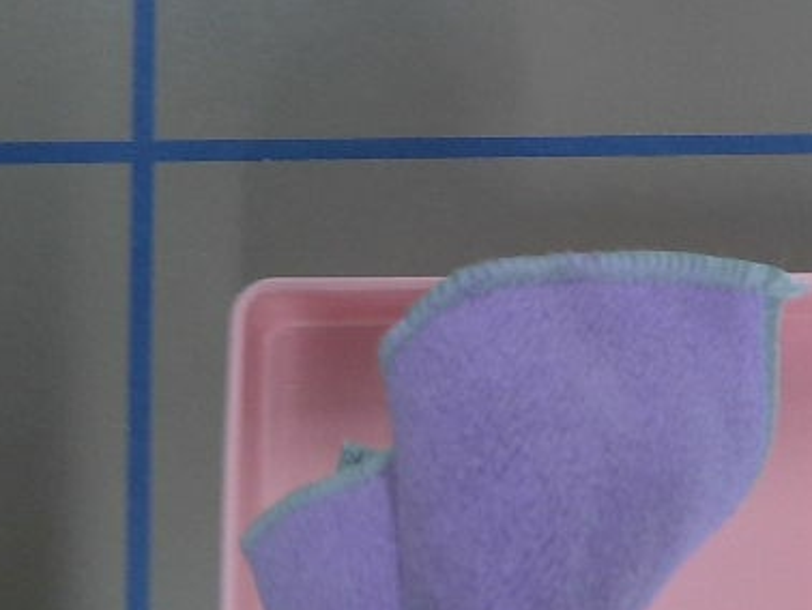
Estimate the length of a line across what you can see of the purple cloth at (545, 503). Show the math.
True span ~ 6.5 cm
Endpoints: (396, 503), (737, 503)
Span in pixels = 737 - 396 = 341 px
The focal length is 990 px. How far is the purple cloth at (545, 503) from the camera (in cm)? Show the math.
Depth = focal length * true span / span in pixels = 990 * 6.5 / 341 = 18.9 cm
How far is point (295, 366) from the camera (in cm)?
45.0
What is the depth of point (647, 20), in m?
0.501
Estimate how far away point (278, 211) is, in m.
0.462
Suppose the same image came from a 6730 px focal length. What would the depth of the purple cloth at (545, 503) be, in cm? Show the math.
Depth = focal length * true span / span in pixels = 6730 * 6.5 / 341 = 128.3 cm
